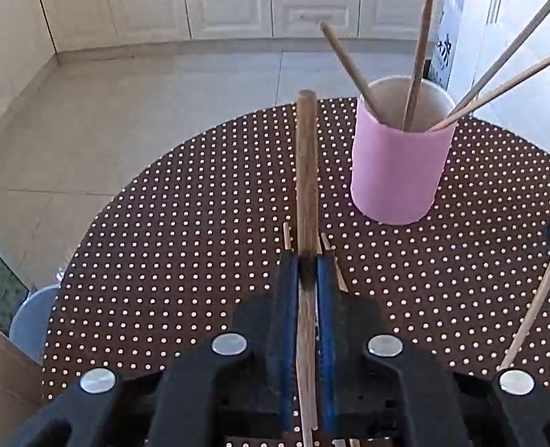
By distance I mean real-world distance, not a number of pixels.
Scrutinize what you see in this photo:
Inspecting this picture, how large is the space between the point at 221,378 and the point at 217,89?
171.2cm

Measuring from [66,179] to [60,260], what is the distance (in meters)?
0.35

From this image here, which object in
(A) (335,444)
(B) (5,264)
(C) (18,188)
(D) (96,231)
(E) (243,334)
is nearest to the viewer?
(E) (243,334)

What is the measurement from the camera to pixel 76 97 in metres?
1.72

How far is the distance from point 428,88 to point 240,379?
30.4 centimetres

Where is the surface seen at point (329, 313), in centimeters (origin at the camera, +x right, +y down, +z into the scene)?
(1.2, 2.0, 9.3)

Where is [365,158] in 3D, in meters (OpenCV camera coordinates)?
(0.071, -0.051, 0.327)

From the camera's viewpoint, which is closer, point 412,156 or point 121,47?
point 412,156

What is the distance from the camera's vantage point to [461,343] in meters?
0.29

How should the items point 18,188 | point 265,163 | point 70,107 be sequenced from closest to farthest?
point 265,163, point 18,188, point 70,107

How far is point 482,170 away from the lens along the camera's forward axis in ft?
1.31

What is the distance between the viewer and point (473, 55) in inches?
31.07

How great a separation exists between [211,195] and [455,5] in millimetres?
1220

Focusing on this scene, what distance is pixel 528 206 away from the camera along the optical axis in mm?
363

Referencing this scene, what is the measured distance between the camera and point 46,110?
5.454 ft

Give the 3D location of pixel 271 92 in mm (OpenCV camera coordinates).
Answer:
(-16, -522, 1639)

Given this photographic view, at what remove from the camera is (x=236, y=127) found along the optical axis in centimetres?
46.2

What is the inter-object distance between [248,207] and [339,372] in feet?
1.04

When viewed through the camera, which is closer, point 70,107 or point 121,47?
point 70,107

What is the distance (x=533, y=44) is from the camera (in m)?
0.57

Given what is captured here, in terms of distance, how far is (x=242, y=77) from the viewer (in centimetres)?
172.3

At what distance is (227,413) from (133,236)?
1.072ft
